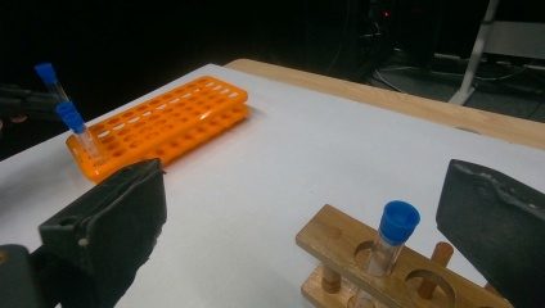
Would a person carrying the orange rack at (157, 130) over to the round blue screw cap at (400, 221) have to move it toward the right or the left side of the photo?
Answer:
right
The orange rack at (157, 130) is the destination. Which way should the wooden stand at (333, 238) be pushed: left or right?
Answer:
left
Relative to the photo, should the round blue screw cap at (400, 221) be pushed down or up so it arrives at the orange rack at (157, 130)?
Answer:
up
